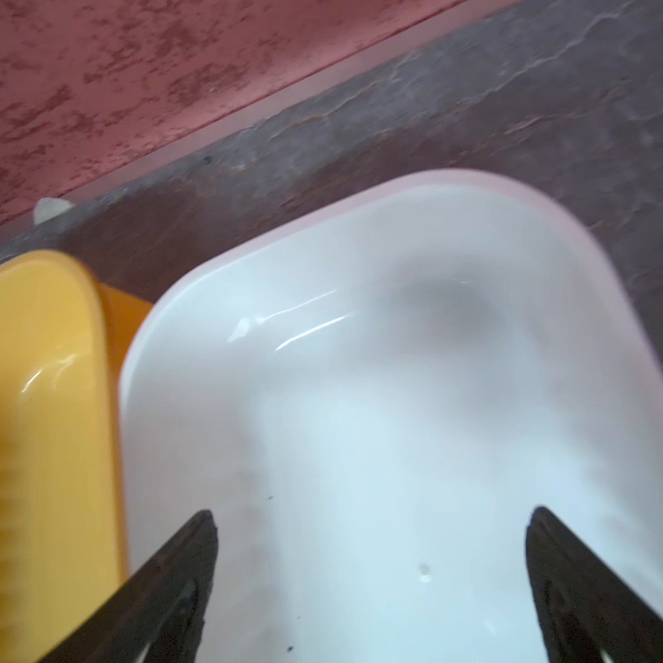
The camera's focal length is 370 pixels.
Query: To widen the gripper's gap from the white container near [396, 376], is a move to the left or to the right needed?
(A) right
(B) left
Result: (B)
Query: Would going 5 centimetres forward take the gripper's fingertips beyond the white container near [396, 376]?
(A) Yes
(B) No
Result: (B)
